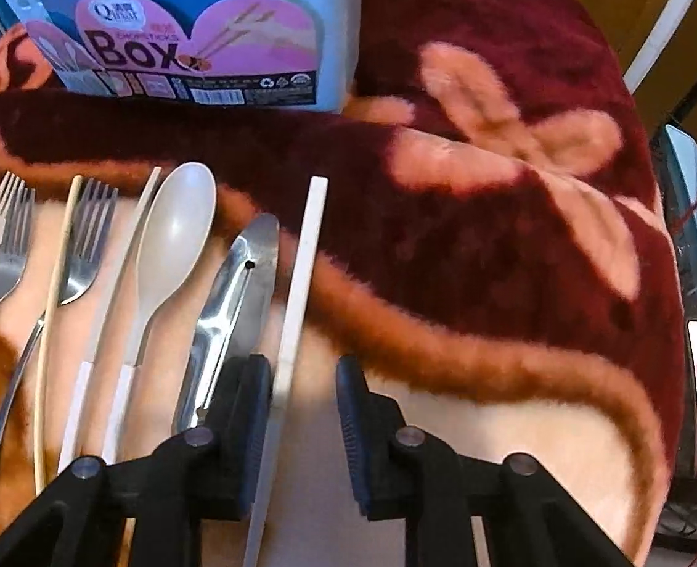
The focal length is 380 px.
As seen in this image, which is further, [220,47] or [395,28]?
[395,28]

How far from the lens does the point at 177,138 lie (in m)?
0.155

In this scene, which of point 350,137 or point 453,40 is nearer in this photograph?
point 350,137

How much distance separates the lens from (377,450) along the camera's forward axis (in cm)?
7.9

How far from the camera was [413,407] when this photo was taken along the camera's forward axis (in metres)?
0.125

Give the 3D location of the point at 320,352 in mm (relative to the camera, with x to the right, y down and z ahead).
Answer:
(-10, 24, 129)

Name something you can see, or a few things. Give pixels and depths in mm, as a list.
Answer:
- white chopstick [302,273]: 133 mm

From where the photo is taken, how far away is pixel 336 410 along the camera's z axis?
0.123 meters

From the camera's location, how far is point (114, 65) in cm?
13.8

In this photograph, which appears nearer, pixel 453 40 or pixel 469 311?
pixel 469 311

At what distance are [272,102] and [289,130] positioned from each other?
0.019m

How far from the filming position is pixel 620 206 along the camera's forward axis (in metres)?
0.166

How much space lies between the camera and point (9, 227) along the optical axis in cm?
13.2

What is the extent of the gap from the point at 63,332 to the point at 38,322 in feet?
0.052

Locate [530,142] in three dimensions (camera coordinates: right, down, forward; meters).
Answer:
(0.109, -0.080, 0.192)

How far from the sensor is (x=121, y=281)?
0.429ft

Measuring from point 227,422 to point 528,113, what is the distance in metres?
0.221

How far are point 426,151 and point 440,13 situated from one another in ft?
0.452
